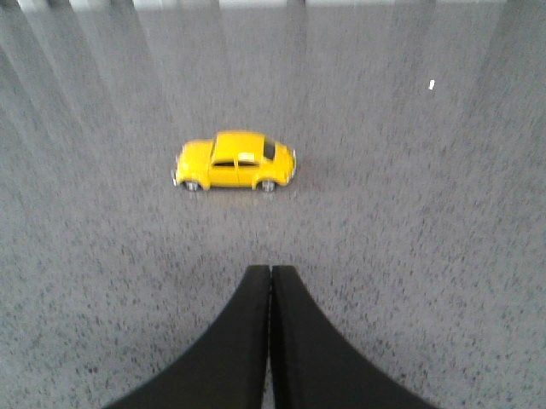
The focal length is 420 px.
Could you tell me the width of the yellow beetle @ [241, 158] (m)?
0.049 meters
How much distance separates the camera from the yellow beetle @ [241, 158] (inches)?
13.9 inches
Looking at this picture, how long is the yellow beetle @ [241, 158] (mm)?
107 millimeters
